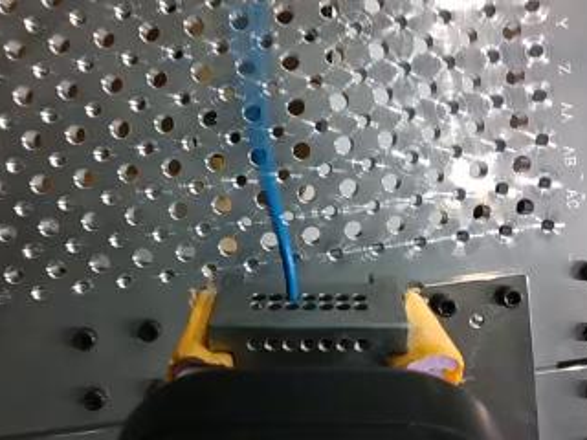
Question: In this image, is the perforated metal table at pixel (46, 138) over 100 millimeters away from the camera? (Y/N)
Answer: Y.

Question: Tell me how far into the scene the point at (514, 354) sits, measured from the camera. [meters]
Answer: Approximately 0.26 meters.

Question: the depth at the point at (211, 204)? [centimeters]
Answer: Approximately 26 centimeters.

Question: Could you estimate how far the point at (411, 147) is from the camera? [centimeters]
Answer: Approximately 26 centimeters.

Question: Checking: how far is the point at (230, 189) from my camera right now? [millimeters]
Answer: Approximately 257 millimeters.

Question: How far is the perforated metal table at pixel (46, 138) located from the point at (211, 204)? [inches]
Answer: Approximately 3 inches.

